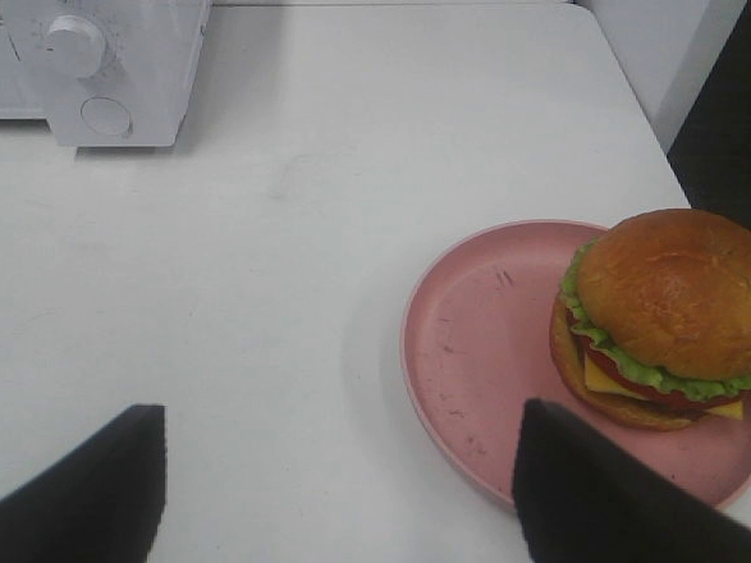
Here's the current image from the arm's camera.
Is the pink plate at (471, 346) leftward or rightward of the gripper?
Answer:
right
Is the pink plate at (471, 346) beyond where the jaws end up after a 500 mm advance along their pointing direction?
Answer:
no
